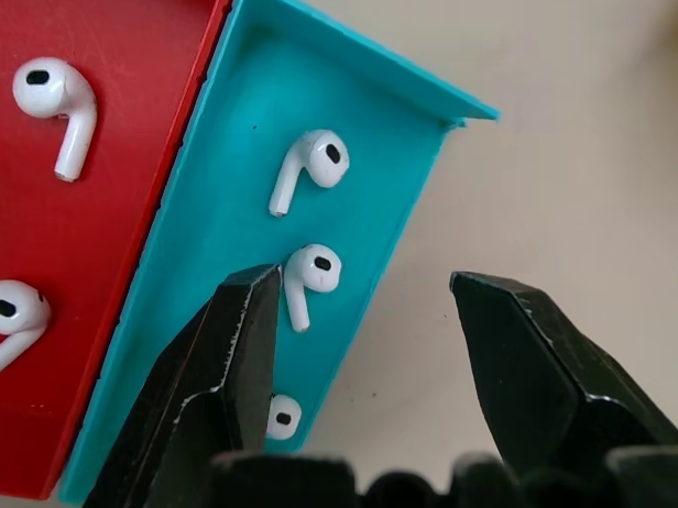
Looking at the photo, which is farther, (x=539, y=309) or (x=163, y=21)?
(x=163, y=21)

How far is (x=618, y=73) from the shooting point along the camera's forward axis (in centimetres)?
15.4

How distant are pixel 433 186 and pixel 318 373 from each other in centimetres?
7.6

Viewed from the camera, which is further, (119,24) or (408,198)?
(408,198)

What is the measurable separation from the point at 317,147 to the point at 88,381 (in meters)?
0.087

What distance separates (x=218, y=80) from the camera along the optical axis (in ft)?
0.352

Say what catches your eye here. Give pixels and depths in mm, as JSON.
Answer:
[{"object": "blue tray", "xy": [370, 125], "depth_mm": 137}]

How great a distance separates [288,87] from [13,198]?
8.5 centimetres

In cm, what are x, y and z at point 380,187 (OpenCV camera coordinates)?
(1.4, -2.2, 14.3)

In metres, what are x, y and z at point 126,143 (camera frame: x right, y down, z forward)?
(-0.061, -0.032, 0.124)

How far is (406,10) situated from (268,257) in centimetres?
8.8

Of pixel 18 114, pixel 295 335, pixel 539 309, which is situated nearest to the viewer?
pixel 539 309

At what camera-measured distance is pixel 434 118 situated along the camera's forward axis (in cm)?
14.0

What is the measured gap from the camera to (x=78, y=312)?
132 millimetres

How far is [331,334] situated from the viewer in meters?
0.150

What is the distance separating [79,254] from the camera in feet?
0.420

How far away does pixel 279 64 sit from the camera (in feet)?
0.418

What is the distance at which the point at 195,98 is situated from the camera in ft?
0.339
